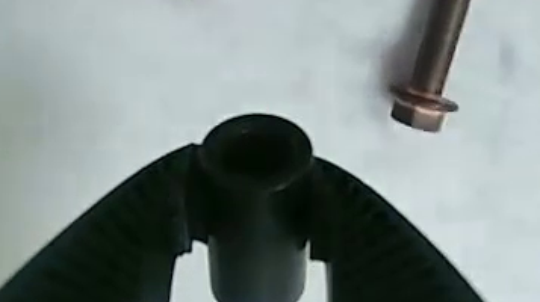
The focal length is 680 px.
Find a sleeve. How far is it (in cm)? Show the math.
Location: (253, 243)
Edge pixels: (207, 217), (304, 217)
Apparent size = 304 - 207 = 97 px
True size ≈ 1.7 cm
Distance = focal length * true size / apparent size = 680 * 1.7 / 97 = 11.9 cm
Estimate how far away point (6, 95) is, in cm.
20.2
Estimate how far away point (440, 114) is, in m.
0.191
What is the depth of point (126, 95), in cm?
20.2
